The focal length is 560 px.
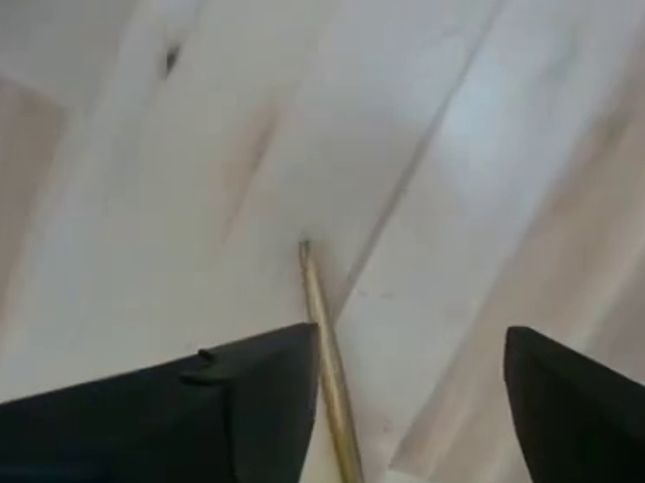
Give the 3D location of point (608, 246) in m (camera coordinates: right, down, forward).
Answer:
(0.099, 0.002, 0.187)

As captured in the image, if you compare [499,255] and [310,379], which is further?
[499,255]

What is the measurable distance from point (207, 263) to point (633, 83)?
146mm

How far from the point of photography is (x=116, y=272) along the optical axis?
0.172 m

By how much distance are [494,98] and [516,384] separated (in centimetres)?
10.4

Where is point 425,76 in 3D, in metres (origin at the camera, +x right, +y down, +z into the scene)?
(0.031, -0.049, 0.166)

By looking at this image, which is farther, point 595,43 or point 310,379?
point 595,43

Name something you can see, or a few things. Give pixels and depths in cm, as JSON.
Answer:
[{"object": "stick", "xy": [332, 404], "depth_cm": 19.2}]

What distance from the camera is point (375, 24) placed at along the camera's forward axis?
0.160 meters

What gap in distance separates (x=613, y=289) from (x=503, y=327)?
0.042 m

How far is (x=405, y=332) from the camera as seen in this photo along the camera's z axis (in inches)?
7.38

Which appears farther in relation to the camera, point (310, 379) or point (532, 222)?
point (532, 222)

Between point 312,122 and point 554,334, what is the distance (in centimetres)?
11.3

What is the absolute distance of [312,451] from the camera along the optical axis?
0.196 meters

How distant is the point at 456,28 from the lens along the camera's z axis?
16.3 centimetres

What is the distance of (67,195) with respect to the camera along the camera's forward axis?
0.165 meters

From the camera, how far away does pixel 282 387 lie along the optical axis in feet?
0.265

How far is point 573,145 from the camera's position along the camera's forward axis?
0.176 m
